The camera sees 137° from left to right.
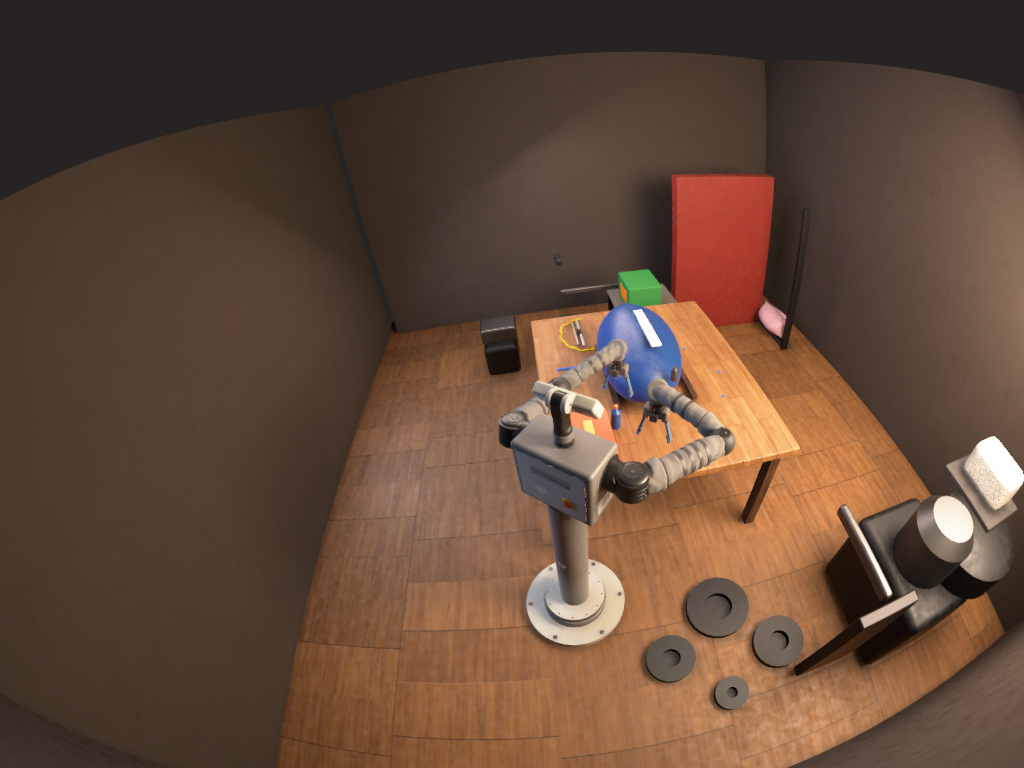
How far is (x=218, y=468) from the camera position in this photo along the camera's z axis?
1.804m

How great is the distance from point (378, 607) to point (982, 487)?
3.448 metres

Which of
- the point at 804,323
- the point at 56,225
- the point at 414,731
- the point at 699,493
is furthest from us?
the point at 804,323

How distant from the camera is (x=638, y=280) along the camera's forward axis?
132.26 inches

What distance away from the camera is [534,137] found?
11.746 feet

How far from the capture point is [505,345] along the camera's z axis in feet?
12.290

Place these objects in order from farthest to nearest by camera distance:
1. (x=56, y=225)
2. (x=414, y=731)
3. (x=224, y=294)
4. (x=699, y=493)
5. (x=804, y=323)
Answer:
(x=804, y=323) > (x=699, y=493) > (x=224, y=294) > (x=414, y=731) > (x=56, y=225)

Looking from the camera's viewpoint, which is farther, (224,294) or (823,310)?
(823,310)

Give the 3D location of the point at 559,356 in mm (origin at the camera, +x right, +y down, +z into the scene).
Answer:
(307, -178, 2757)

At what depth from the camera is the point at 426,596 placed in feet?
7.530

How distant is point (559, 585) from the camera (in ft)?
6.417

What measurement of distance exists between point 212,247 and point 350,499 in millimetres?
2007

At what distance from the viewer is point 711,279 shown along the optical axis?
3697mm

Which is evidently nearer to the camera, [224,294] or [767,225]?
[224,294]

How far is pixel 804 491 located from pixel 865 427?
995 millimetres

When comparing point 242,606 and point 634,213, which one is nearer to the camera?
point 242,606

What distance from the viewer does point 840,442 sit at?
8.493 feet

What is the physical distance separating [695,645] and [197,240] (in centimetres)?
337.9

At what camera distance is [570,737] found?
5.076ft

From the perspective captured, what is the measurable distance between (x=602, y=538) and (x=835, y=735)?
6.061ft

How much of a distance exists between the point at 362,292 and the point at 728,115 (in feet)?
13.767

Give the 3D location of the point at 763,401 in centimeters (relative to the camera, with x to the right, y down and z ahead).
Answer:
(141.6, 9.9, 212.6)

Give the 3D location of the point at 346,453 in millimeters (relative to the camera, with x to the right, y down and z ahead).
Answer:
(-1373, 577, 3341)
